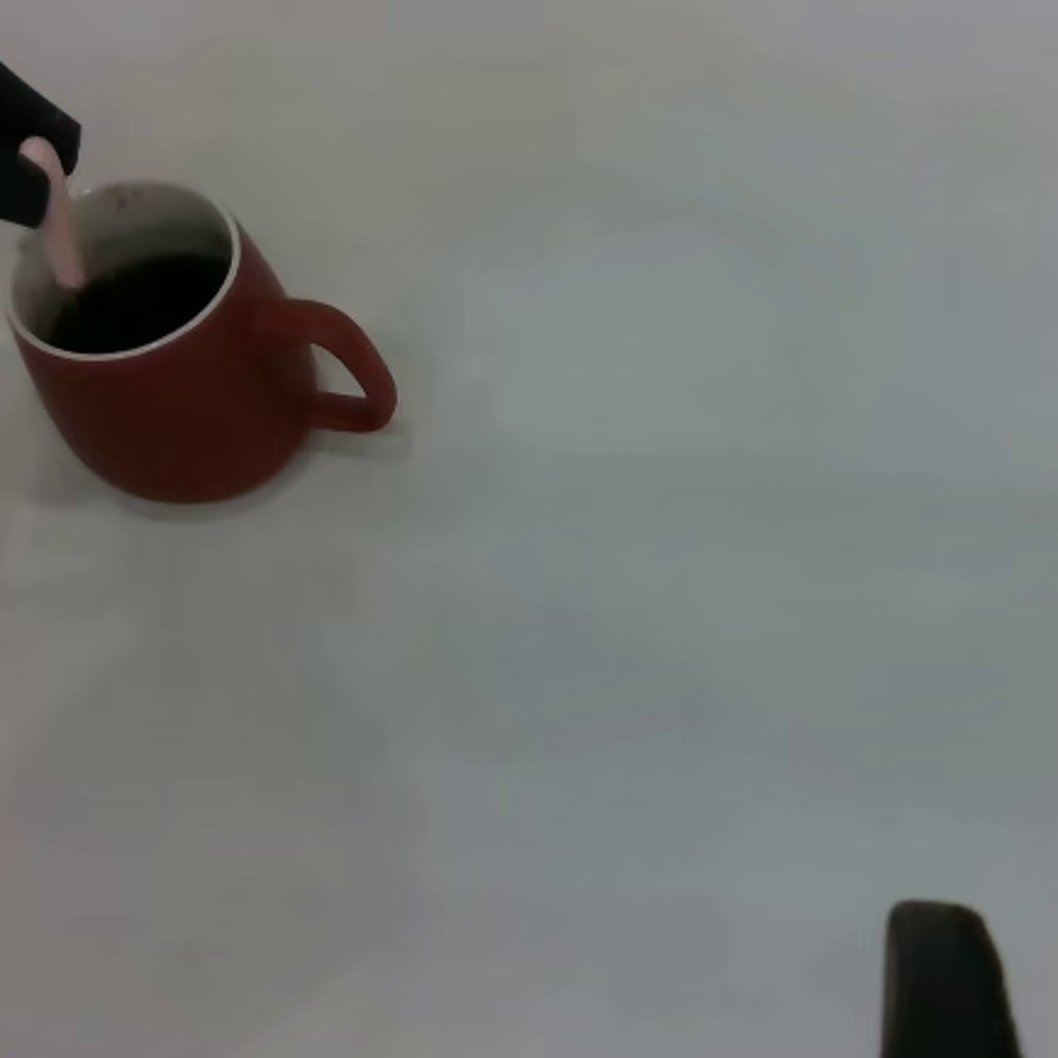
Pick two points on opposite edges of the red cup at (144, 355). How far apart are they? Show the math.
Actual size ~ 9.1 cm
Edge pixels: (45, 405), (282, 287)
Apparent size = sqrt((282 - 45)**2 + (405 - 287)**2) = 265 px
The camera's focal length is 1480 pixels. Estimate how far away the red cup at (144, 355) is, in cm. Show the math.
Depth = focal length * actual size / apparent size = 1480 * 9.1 / 265 = 50.8 cm
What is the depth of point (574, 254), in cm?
62.6
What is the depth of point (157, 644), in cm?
53.9
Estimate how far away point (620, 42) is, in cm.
68.7
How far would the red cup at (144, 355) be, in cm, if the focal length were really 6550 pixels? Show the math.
Depth = focal length * actual size / apparent size = 6550 * 9.1 / 265 = 224.9 cm
